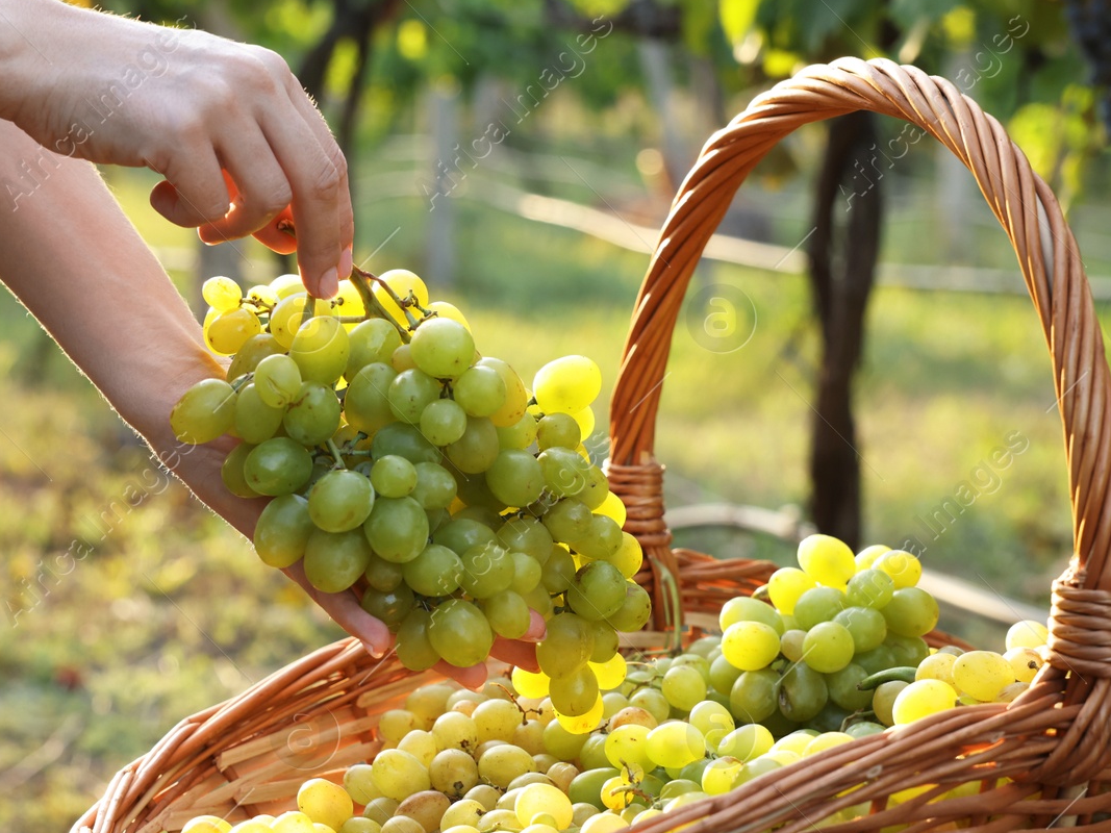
Point 577,734 has a depth from the camera of 73.0 cm.
Looking through the camera, the basket handle is about 57.8 cm away.
Looking through the camera, the bunch of green grapes at 419,471 is about 64.9 cm away.
In this image, the depth of point 318,490 is roughly 63.1 cm.
In camera coordinates, point 836,702 has a depth of 72.2 cm.
Judging by eye, point 379,785 is 71.5 cm from the camera.
